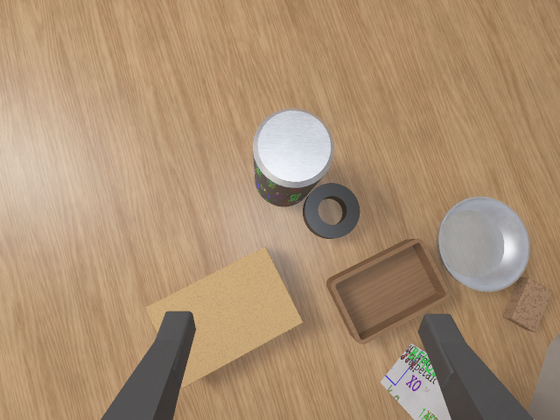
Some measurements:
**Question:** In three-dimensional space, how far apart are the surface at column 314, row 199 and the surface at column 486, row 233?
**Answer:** Approx. 0.21 m

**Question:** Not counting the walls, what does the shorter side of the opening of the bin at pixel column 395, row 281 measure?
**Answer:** Approx. 0.06 m

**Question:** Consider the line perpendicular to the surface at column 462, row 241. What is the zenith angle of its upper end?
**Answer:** Approx. 0 degrees

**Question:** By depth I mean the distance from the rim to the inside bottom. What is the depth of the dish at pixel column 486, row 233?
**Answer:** Approx. 0.02 m

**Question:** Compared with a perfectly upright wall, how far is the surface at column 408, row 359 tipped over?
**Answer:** Approx. 0 degrees

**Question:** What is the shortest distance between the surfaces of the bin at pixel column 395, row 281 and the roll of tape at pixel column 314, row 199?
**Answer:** Approx. 0.04 m

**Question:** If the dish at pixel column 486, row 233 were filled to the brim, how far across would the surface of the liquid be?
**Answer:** Approx. 0.10 m

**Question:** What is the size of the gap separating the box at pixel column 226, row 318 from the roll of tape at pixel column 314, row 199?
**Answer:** Approx. 0.05 m

